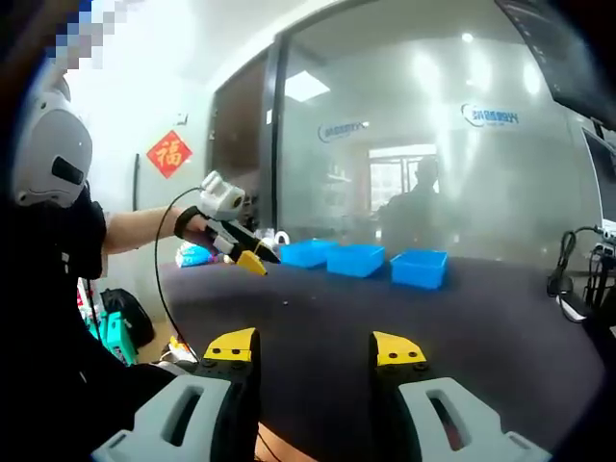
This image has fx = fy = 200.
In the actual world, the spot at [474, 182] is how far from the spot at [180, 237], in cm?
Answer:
83.5 cm
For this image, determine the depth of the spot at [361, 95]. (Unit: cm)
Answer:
70.7 cm
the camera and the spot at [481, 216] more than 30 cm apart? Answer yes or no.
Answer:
Yes
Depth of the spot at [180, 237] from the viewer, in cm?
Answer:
31.9 cm
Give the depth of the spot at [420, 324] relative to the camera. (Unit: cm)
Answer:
24.1 cm
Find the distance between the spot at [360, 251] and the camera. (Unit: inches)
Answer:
24.6 in
